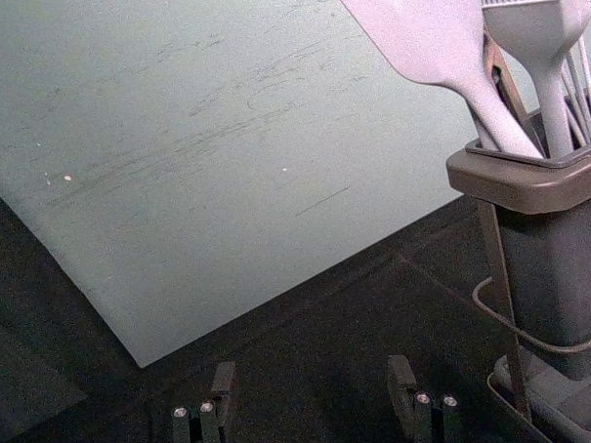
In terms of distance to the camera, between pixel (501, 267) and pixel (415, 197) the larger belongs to pixel (415, 197).
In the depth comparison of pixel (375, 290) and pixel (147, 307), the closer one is pixel (375, 290).
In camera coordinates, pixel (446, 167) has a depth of seventeen centimetres.
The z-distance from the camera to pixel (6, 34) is fifty centimetres.
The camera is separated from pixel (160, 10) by fifty-five centimetres.
